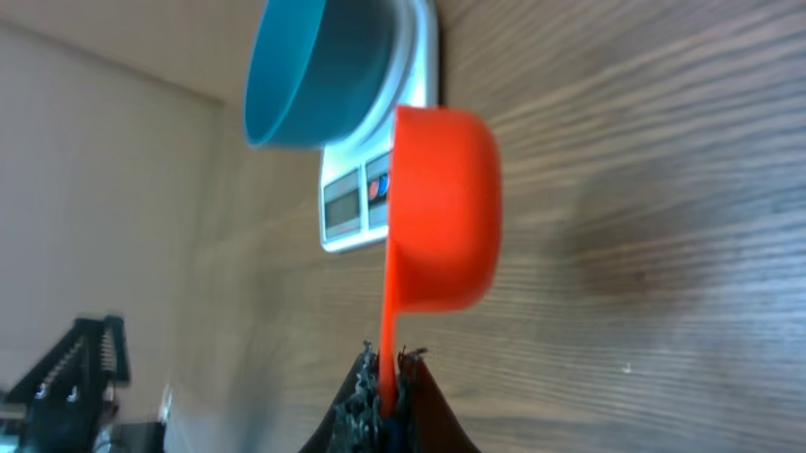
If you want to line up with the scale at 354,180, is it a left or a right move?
Left.

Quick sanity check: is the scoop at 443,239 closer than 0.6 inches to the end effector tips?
No.

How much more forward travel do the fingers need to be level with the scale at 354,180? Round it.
10 inches.

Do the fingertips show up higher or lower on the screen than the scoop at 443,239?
Lower.

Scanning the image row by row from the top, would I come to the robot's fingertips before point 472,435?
Yes.

